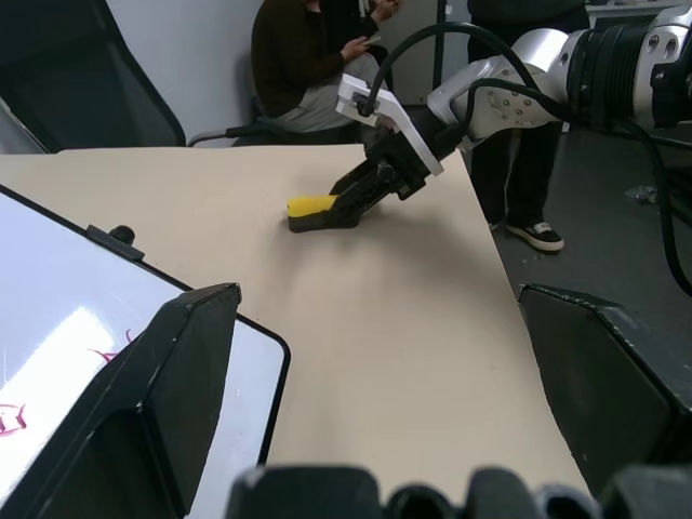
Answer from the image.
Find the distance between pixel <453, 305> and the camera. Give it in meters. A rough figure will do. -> around 0.31 m
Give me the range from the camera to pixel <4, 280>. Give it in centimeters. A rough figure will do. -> around 20 cm
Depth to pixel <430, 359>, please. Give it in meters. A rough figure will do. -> around 0.27 m
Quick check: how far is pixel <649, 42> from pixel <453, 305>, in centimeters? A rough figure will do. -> around 21 cm
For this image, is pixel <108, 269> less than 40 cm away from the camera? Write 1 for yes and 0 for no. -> 1
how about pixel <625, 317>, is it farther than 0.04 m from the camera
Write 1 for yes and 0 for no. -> 1
